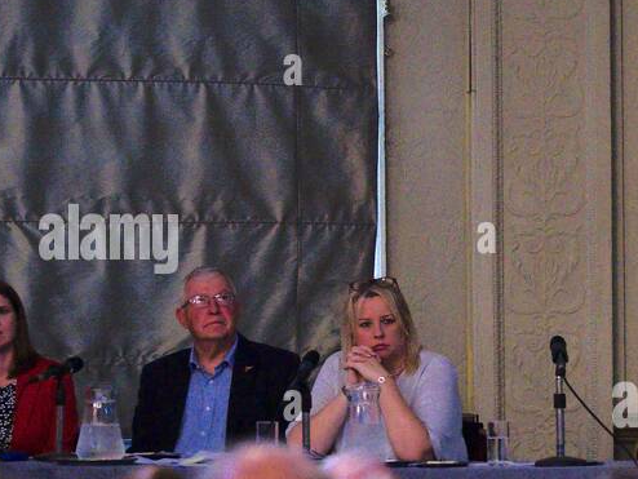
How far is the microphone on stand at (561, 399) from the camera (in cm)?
1183.6
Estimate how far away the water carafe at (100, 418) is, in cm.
1133.2
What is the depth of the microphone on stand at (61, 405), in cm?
1232.8
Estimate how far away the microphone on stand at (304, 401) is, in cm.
1129.7
